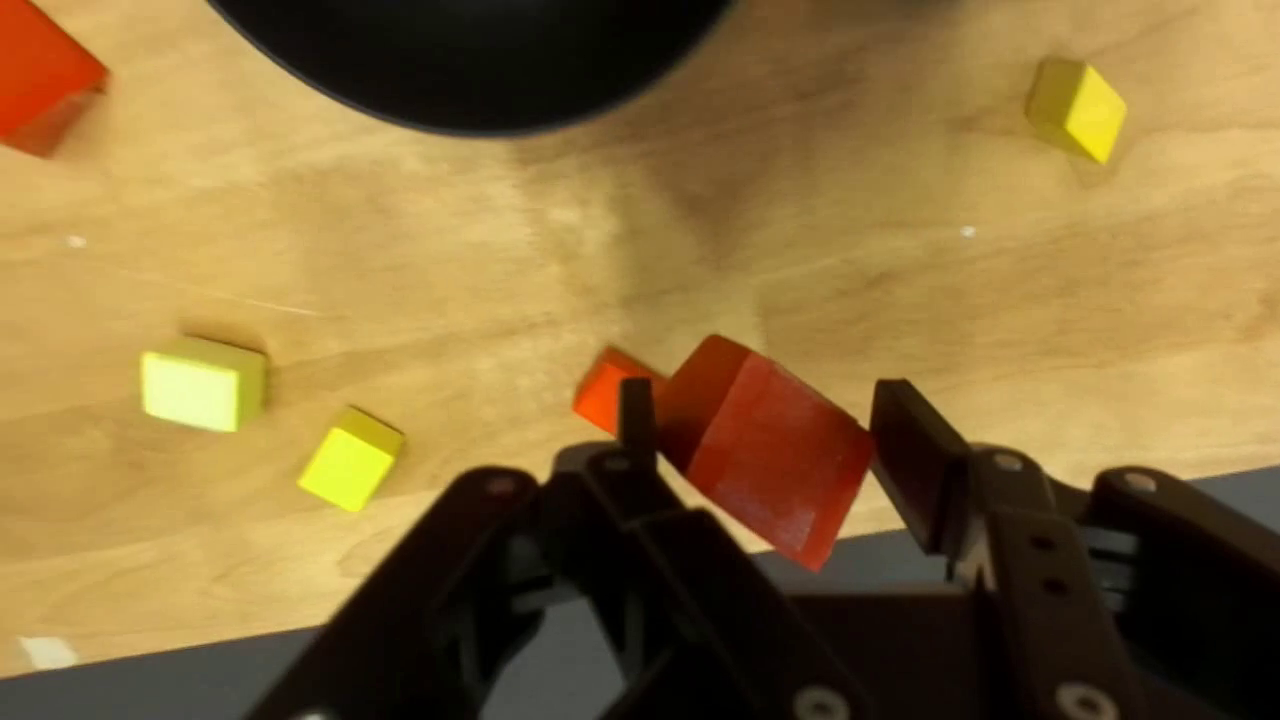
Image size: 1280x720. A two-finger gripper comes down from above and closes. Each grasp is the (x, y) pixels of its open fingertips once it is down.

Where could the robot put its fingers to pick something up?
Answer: [[137, 312], [302, 388]]

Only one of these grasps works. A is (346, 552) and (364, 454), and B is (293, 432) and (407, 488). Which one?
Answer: B

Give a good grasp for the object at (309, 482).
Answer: [[304, 423], [409, 477]]

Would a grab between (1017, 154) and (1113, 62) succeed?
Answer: Yes

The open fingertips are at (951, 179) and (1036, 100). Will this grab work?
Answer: No

